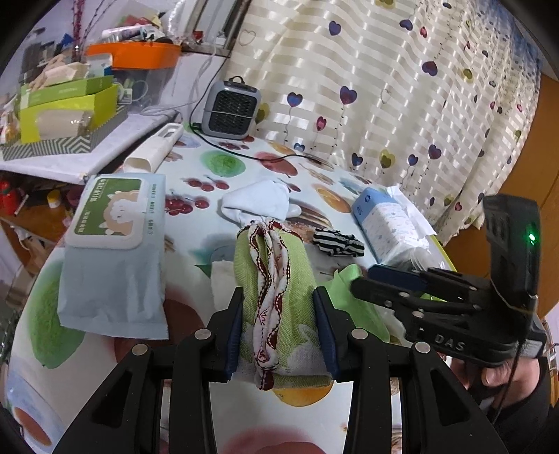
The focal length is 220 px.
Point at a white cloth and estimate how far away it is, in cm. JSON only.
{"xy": [265, 199], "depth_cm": 25.1}
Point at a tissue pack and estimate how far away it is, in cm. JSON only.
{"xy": [111, 292], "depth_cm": 10.7}
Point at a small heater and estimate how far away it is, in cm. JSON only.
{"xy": [231, 104], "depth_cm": 39.0}
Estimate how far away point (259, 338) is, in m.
0.086
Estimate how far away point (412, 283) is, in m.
0.169
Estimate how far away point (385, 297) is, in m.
0.145
